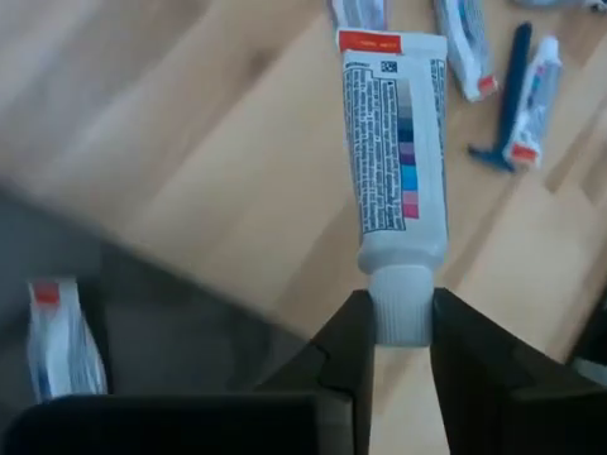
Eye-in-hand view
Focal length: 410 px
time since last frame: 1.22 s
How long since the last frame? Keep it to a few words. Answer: 1.22 s
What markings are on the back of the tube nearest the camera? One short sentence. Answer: It has dense dark printed text beside a column of colored squares.
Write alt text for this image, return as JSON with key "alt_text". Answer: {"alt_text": "A gripper holding a white tube by its cap above a wooden surface with more tubes and a dark blue razor-like item in the background"}
How much is the width of the small white squeeze tube at (x=395, y=152)? Reply in plain English. Answer: Something like 2.9 cm.
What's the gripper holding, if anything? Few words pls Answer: a white tube, by its cap
